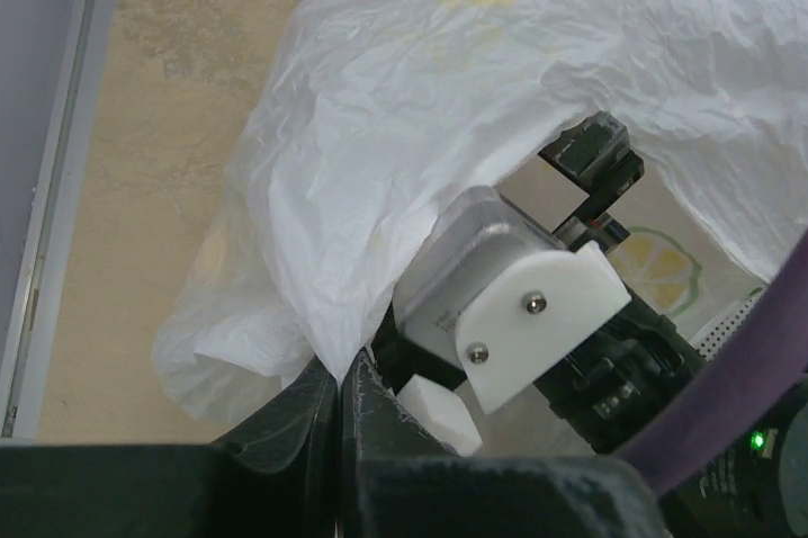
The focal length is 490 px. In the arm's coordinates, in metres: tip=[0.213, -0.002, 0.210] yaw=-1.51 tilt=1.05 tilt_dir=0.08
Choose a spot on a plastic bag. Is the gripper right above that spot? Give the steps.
Plastic bag: pixel (366, 117)
Where the gripper would land: (362, 366)
Gap right in the picture ≈ 0.006 m
Gap up in the picture ≈ 0.080 m
Picture right, in the arm's axes = (cos(yaw), sin(yaw)) = (cos(-1.51), sin(-1.51)) = (0.061, -0.998)
Picture up, in the arm's axes = (-sin(yaw), cos(yaw)) = (0.998, 0.061)
Move = gap right * picture right + gap up * picture up = 0.006 * (0.061, -0.998) + 0.080 * (0.998, 0.061) = (0.080, -0.001) m
New position = tip + move = (0.213, -0.002) + (0.080, -0.001) = (0.293, -0.003) m
Distance to move = sqrt(0.080^2 + (-0.001)^2) = 0.080 m
Lined up (within 0.02 m)? 0.080 >= 0.02, so no
